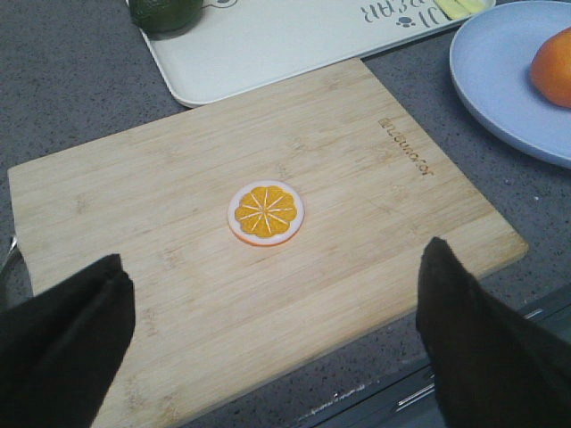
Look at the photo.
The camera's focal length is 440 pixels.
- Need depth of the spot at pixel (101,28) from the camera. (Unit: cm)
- 49.4 cm from the camera.
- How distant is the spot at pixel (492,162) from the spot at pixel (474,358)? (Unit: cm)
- It's about 32.6 cm.
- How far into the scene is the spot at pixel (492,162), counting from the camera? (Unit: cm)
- The spot at pixel (492,162) sits about 37.2 cm away.
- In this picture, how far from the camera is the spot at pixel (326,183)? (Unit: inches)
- Approximately 13.6 in.
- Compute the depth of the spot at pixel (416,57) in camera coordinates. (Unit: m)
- Depth: 0.454 m.
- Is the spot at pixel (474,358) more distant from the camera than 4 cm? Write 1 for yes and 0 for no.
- 1
